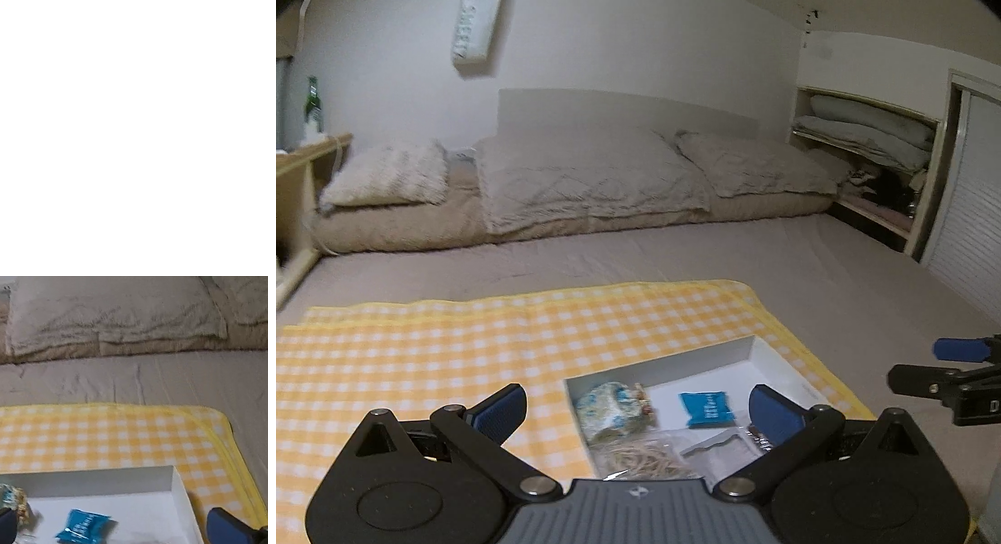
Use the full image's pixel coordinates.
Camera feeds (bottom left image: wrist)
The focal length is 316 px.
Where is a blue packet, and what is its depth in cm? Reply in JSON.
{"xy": [84, 528], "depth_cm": 39.6}
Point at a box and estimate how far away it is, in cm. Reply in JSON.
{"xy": [182, 492], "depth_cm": 42.2}
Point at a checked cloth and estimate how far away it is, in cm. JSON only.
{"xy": [23, 435], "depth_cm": 61.3}
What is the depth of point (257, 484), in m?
0.484
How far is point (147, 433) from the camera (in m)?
0.609
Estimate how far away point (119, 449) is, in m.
0.572
